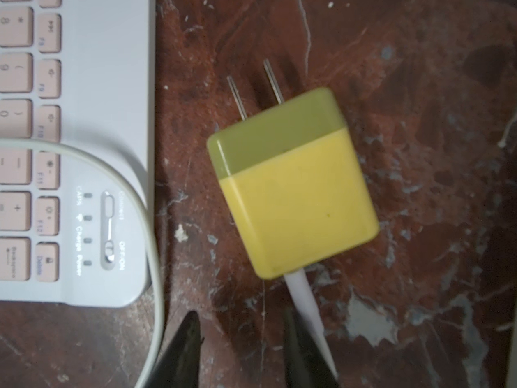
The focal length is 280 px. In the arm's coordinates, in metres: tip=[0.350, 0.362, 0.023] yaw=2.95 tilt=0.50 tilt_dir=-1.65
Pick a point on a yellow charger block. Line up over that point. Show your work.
Yellow charger block: pixel (283, 158)
Going straight down, the gripper lands at: (243, 305)
Gap right in the picture ≈ 0.012 m
Gap up in the picture ≈ 0.051 m
Picture right, in the arm's axes = (cos(yaw), sin(yaw)) = (cos(2.95), sin(2.95)) = (-0.982, 0.190)
Picture up, in the arm's axes = (-sin(yaw), cos(yaw)) = (-0.190, -0.982)
Move = gap right · picture right + gap up · picture up = 0.012 · (-0.982, 0.190) + 0.051 · (-0.190, -0.982) = (-0.021, -0.048) m
Target = tip + move = (0.350, 0.362) + (-0.021, -0.048) = (0.329, 0.314) m
Distance to move = √((-0.021)² + (-0.048)²) = 0.052 m
Lined up before moving (within 0.02 m)? 0.052 ≥ 0.02, so no
